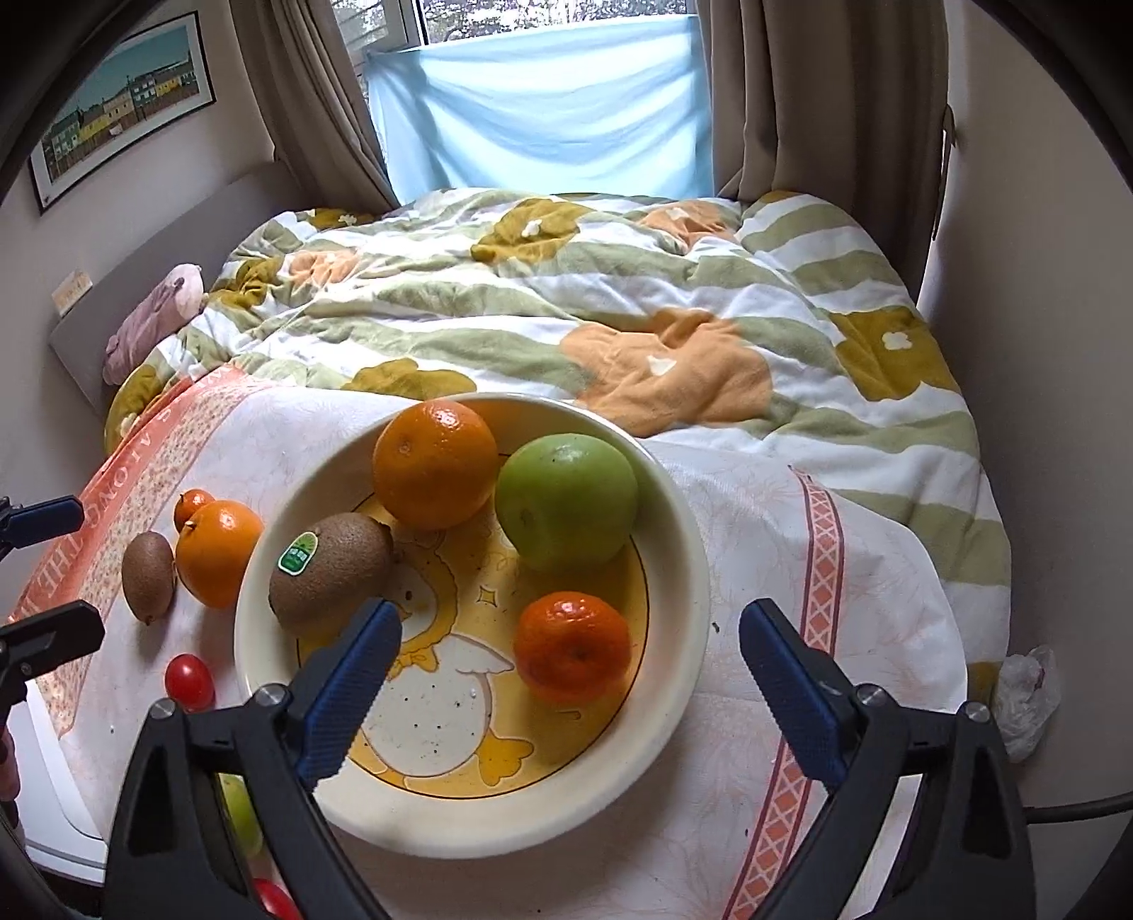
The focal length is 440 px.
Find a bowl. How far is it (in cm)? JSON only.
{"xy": [691, 538], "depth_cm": 14.8}
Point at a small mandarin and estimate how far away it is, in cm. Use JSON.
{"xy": [572, 646], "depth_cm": 12.7}
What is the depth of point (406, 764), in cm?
13.3
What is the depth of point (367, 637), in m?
0.090
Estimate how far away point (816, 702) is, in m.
0.067
